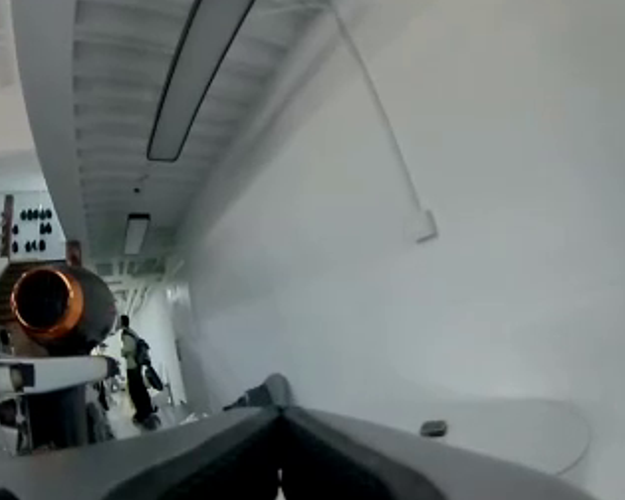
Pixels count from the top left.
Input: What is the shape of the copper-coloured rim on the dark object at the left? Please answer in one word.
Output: Round
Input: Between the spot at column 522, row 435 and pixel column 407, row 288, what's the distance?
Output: roughly 60.0 cm
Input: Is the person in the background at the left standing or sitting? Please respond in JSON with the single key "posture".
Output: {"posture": "standing"}
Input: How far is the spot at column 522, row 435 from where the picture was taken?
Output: Close to 70.7 cm.
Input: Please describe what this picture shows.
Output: The picture shows a tilted indoor view dominated by a pale wall, with ceiling light panels above, a dark object with a copper-coloured rim and a person in the background at the left, and dark gripper parts along the bottom edge.
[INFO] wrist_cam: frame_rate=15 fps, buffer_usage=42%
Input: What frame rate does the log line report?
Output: The log line reports a frame rate of 15 fps.
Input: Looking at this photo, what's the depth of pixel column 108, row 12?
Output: Its depth is about 98.0 cm.
